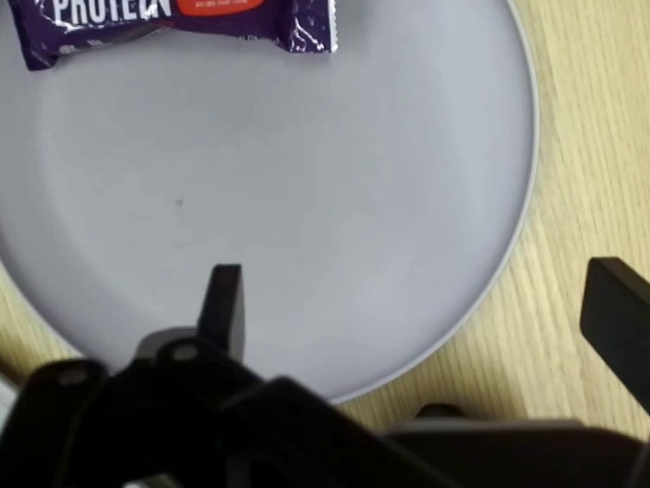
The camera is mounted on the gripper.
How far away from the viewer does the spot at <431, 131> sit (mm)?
291
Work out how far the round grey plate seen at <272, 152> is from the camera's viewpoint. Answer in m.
0.297
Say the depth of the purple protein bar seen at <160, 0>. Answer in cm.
26.4
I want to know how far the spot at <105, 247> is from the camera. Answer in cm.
30.9
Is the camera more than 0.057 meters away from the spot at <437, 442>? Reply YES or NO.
YES.
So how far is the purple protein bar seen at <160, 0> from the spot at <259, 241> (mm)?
118
